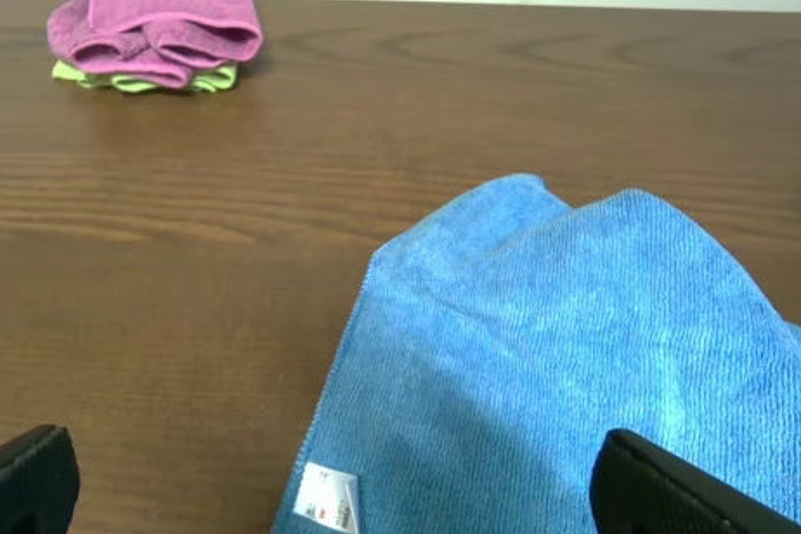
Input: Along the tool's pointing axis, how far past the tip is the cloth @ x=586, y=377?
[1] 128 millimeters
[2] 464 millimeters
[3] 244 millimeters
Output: [1] 128 millimeters
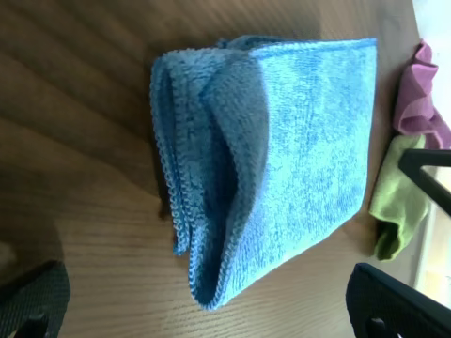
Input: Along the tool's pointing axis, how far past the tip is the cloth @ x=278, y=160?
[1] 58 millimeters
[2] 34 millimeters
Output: [1] 58 millimeters
